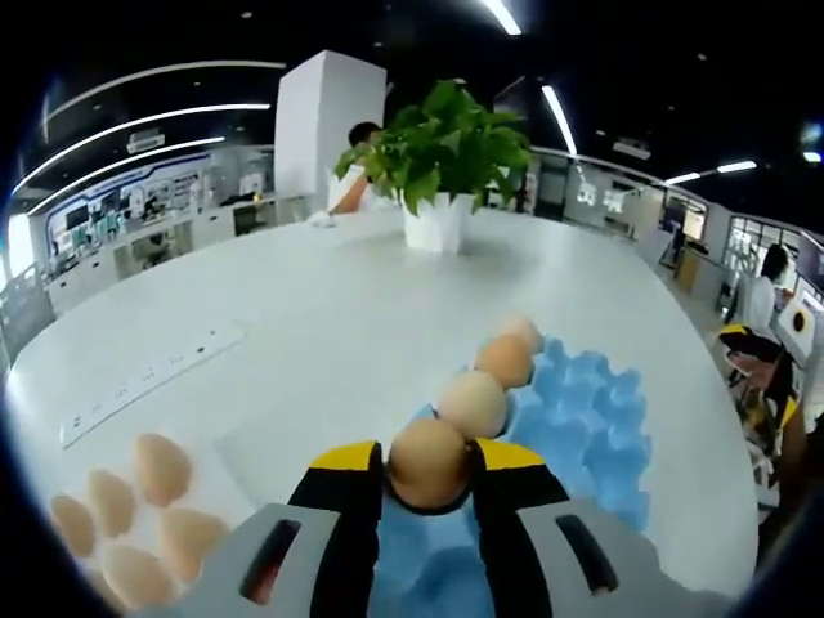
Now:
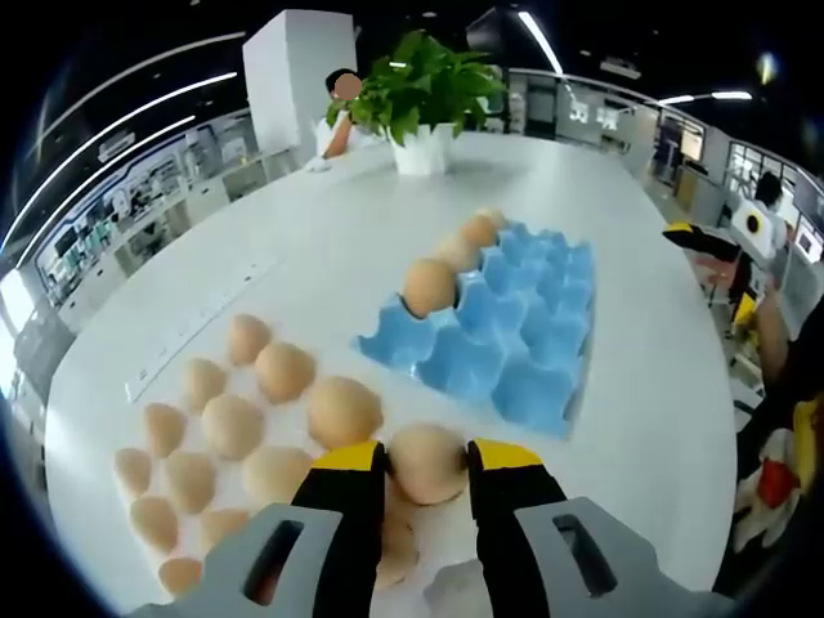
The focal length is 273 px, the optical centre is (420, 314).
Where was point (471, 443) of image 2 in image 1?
on the gripper
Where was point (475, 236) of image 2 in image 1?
[502, 365]
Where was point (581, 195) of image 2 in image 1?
[605, 290]
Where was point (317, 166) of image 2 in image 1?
[321, 221]
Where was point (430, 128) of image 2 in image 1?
[450, 197]
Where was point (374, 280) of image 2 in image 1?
[351, 399]
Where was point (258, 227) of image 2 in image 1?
[238, 279]
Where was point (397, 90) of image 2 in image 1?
[418, 147]
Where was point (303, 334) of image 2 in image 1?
[245, 461]
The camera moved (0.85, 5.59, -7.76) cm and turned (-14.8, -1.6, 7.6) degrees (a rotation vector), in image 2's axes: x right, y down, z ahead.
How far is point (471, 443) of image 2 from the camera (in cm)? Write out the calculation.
Match in image 1: it moves with the camera, so can't triangulate
Depth ≈ 10.5 cm
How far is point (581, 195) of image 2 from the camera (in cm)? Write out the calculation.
Match in image 1: (605, 290)
Lens distortion: too large to triangulate
Depth ≈ 49.3 cm
